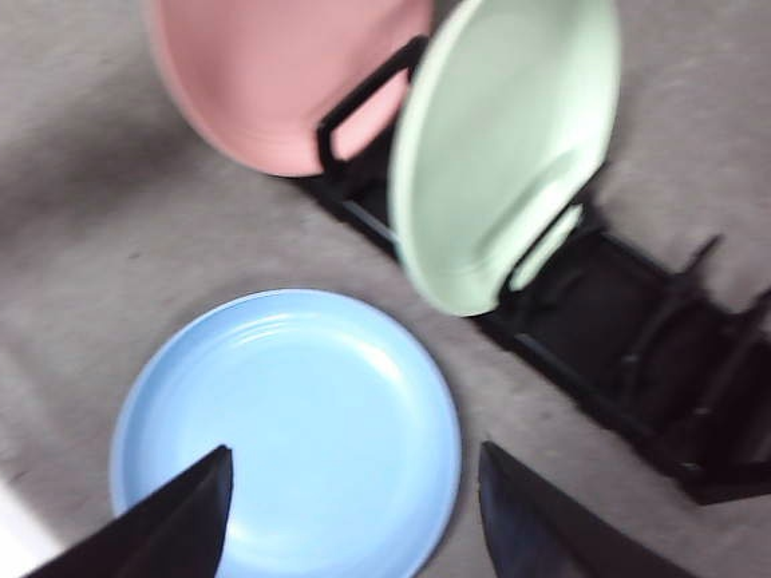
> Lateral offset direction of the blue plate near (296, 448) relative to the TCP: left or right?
left
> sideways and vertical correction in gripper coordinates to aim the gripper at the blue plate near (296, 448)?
left: 3.6 centimeters, down: 13.9 centimeters
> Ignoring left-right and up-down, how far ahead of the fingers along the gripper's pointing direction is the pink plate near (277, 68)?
34.5 centimeters
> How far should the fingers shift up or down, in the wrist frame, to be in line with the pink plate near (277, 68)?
up: 8.2 centimeters
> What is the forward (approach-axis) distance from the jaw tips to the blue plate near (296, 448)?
21.6 centimeters
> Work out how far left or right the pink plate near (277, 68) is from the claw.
left: 5.2 centimeters
